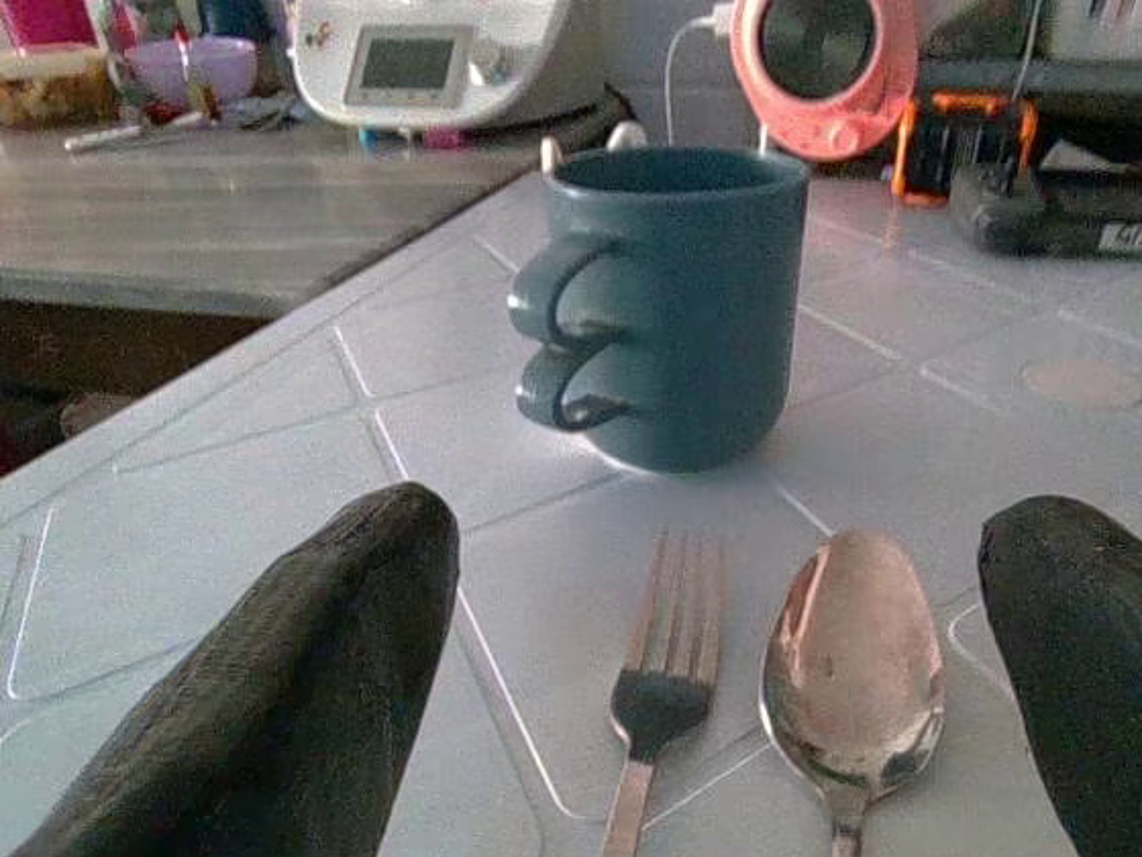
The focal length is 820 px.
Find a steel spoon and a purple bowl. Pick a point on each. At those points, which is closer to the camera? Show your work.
Steel spoon: at (853, 664), depth ≈ 17.9 cm
Purple bowl: at (225, 62), depth ≈ 87.0 cm
Depths: 17.9 < 87.0
Closer to the camera: steel spoon
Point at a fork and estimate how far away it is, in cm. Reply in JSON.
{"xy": [663, 688], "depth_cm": 18.8}
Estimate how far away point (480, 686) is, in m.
0.191
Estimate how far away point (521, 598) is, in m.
0.215
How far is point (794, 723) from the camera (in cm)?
17.3
